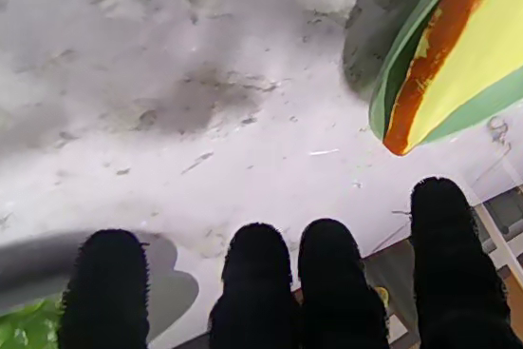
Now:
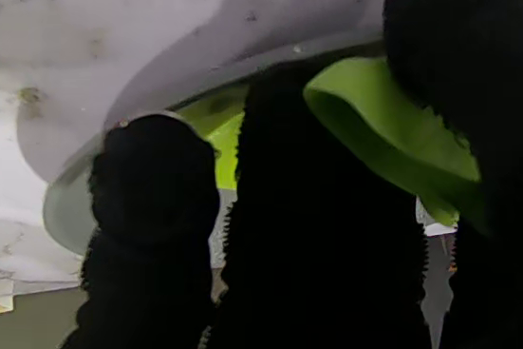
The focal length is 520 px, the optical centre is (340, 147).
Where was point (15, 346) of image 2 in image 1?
out of view
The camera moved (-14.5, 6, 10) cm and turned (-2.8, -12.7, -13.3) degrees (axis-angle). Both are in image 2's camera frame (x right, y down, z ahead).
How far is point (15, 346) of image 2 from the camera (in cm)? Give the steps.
Same point in image 1: out of view, so can't triangulate
Estimated depth ≈ 27.6 cm
